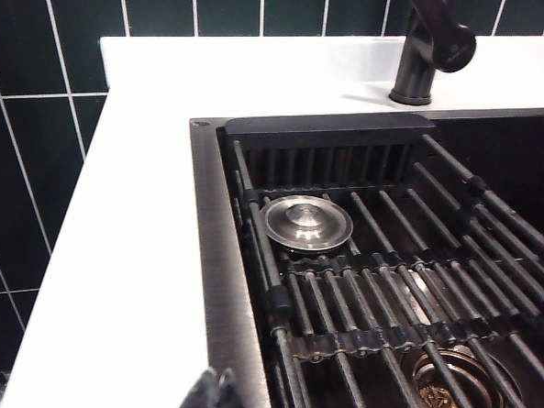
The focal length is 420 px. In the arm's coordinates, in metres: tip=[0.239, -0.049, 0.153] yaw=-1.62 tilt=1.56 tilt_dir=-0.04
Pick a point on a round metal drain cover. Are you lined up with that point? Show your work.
Round metal drain cover: pixel (306, 224)
Where the gripper would land if lowered straight down: below the picture
Error right in the picture ≈ 0.049 m
Error up in the picture ≈ 0.255 m
Picture right, in the arm's axes = (cos(yaw), sin(yaw)) = (cos(-1.62), sin(-1.62)) = (-0.049, -0.999)
Picture up, in the arm's axes = (-sin(yaw), cos(yaw)) = (0.999, -0.049)
Move = error right × picture right + error up × picture up = 0.049 × (-0.049, -0.999) + 0.255 × (0.999, -0.049) = (0.252, -0.061) m
Target = tip + move = (0.239, -0.049) + (0.252, -0.061) = (0.491, -0.110) m
Distance to move = √(0.252² + (-0.061)²) = 0.259 m
Lined up (within 0.02 m)? 0.259 ≥ 0.02, so no
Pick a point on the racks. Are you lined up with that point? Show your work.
Racks: pixel (389, 312)
Where the gripper would land if lowered straight down: below the picture
Error right in the picture ≈ 0.103 m
Error up in the picture ≈ 0.170 m
Picture right, in the arm's axes = (cos(yaw), sin(yaw)) = (cos(-1.62), sin(-1.62)) = (-0.049, -0.999)
Picture up, in the arm's axes = (-sin(yaw), cos(yaw)) = (0.999, -0.049)
Move = error right × picture right + error up × picture up = 0.103 × (-0.049, -0.999) + 0.170 × (0.999, -0.049) = (0.165, -0.111) m
Target = tip + move = (0.239, -0.049) + (0.165, -0.111) = (0.404, -0.160) m
Distance to move = √(0.165² + (-0.111)²) = 0.199 m
Lined up (within 0.02 m)? 0.199 ≥ 0.02, so no
